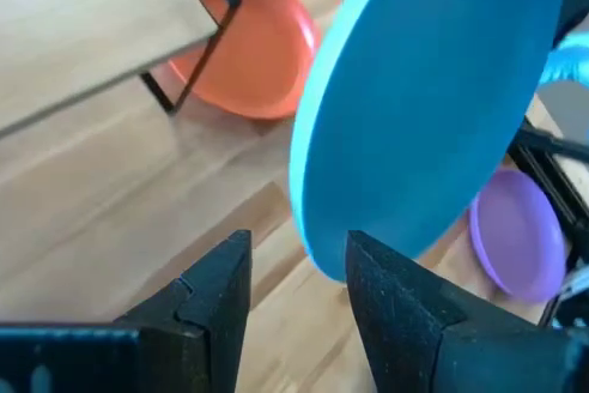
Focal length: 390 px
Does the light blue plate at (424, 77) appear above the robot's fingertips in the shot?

Yes

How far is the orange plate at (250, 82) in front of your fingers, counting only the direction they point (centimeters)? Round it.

36 cm

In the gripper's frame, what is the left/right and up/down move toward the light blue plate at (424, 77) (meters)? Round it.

0.07 m to the right and 0.04 m up

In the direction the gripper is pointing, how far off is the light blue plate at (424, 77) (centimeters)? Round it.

11 cm

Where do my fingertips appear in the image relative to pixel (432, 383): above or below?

Above

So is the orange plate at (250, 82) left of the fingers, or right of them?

Left

